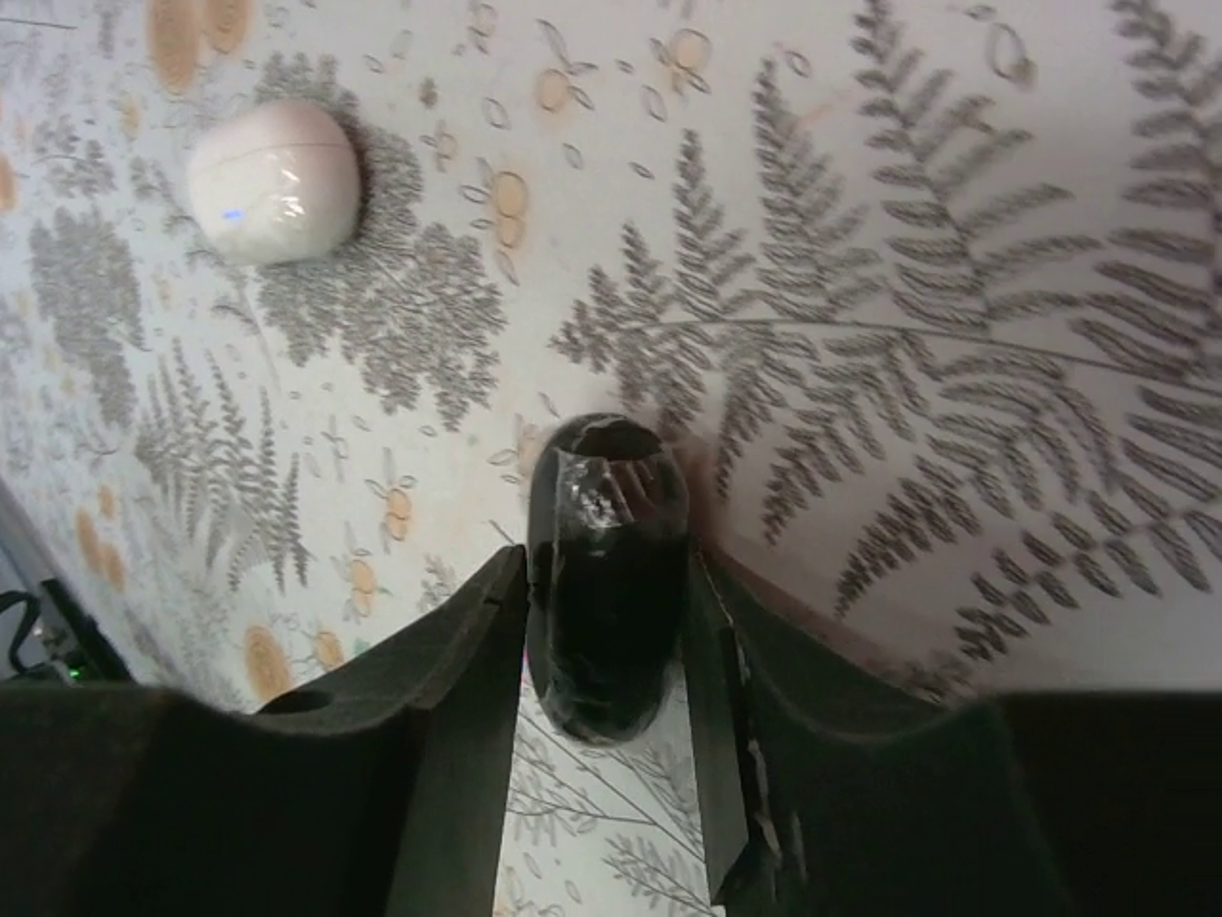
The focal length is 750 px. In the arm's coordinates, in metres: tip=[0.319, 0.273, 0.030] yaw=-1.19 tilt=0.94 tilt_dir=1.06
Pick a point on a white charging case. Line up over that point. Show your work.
White charging case: pixel (273, 176)
Spot straight below the gripper: (604, 563)
Gap right in the image ≈ -0.097 m
Gap up in the image ≈ 0.083 m
Image right, in the arm's axes = (cos(yaw), sin(yaw)) = (cos(-1.19), sin(-1.19)) = (0.372, -0.928)
Image up, in the arm's axes = (-sin(yaw), cos(yaw)) = (0.928, 0.372)
Move = gap right × image right + gap up × image up = -0.097 × (0.372, -0.928) + 0.083 × (0.928, 0.372) = (0.041, 0.121) m
Target = tip + move = (0.319, 0.273) + (0.041, 0.121) = (0.360, 0.394) m
Distance to move = √(0.041² + 0.121²) = 0.128 m
Lined up already (within 0.02 m)? 0.128 ≥ 0.02, so no
